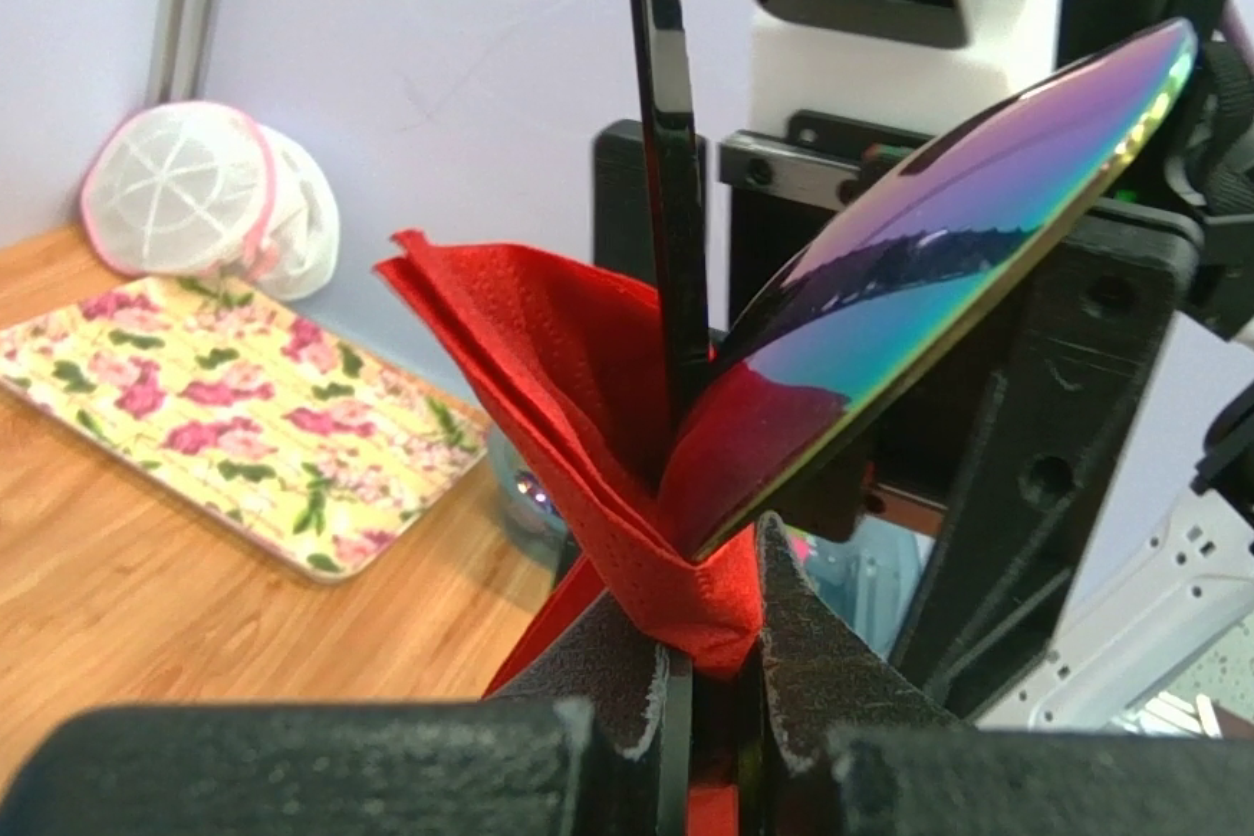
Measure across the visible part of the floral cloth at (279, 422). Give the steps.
Physical size ≈ 30.1 cm
Endpoints: (83, 301), (422, 511)
Apparent size = √((422 − 83)² + (511 − 301)²) = 399 px
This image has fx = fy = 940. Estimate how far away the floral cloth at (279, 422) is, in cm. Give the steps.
Depth = focal length × physical size / apparent size = 940 × 30.1 / 399 = 70.9 cm
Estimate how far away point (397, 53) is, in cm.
75.4
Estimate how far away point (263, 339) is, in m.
0.758
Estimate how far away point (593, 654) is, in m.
0.088
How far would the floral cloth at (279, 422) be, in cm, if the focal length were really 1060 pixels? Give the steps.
Depth = focal length × physical size / apparent size = 1060 × 30.1 / 399 = 80.0 cm
